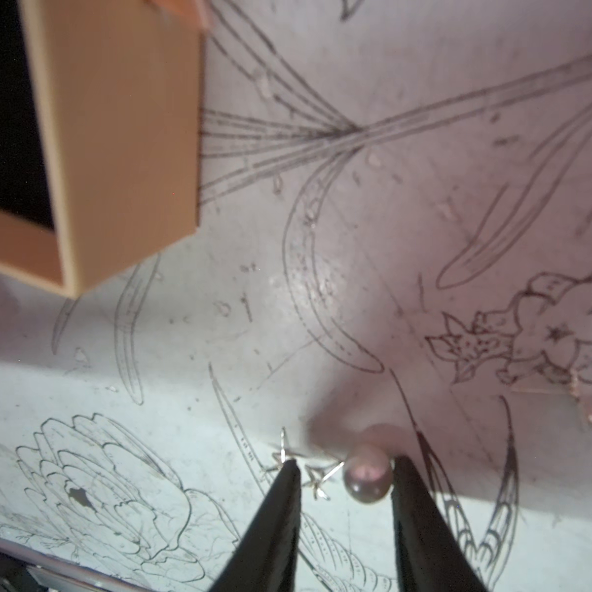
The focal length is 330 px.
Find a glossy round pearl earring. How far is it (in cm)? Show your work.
Position in the image: (368, 471)
Edges: (343, 476), (392, 469)
Apparent size = √((392 - 343)² + (476 - 469)²) = 49 px
Actual size ≈ 1.4 cm
Depth = focal length × actual size / apparent size = 330 × 1.4 / 49 = 9.4 cm
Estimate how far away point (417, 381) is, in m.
0.082
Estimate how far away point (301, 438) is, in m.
0.101
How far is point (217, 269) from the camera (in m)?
0.083
